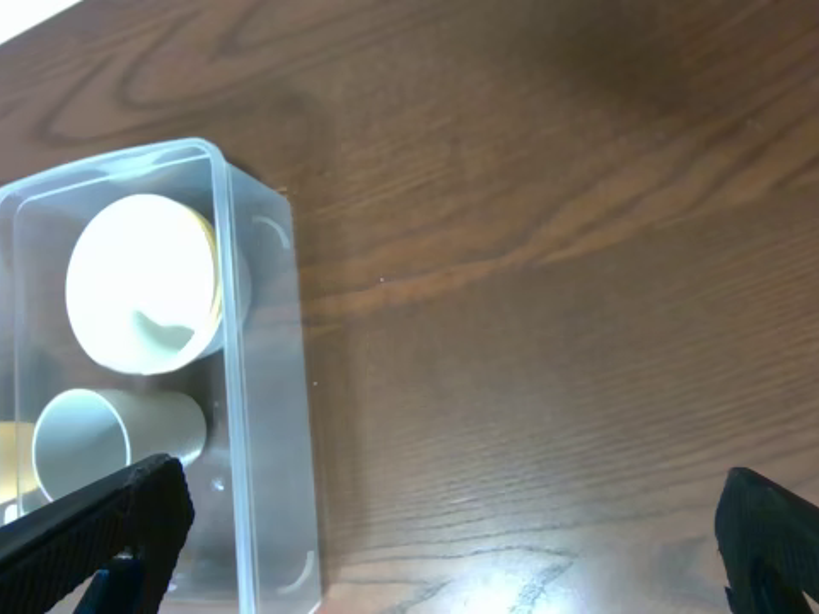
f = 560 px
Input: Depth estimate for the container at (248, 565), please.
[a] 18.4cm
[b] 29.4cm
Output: b
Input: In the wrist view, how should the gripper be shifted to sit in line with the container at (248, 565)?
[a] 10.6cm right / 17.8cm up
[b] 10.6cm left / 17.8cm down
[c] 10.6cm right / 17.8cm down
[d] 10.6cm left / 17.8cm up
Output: b
